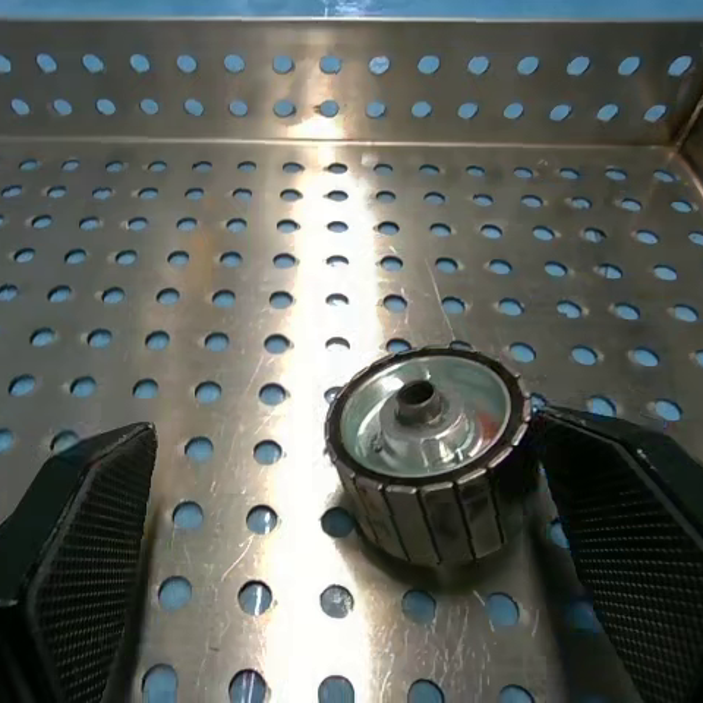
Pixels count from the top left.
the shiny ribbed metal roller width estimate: 3 cm
